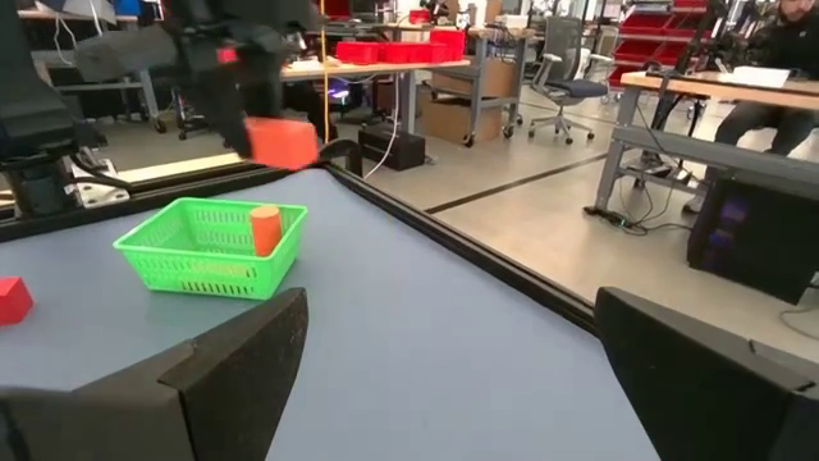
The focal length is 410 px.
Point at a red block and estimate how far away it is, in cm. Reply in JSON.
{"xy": [15, 299], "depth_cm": 34.9}
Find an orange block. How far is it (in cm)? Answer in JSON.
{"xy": [283, 138], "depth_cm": 31.5}
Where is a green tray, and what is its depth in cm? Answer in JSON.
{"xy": [188, 254], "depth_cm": 36.4}
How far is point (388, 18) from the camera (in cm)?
348.5
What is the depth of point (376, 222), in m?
0.55
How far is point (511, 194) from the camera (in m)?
2.81
